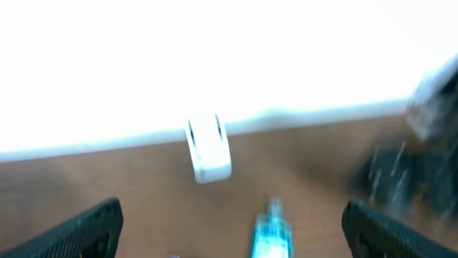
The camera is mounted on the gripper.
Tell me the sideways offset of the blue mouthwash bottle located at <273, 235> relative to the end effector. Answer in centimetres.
Estimate: 8.4 cm right.
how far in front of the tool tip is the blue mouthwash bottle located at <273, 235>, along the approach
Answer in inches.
9.7 in more.
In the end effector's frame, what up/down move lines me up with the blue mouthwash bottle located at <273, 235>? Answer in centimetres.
Shift 31.4 cm down.
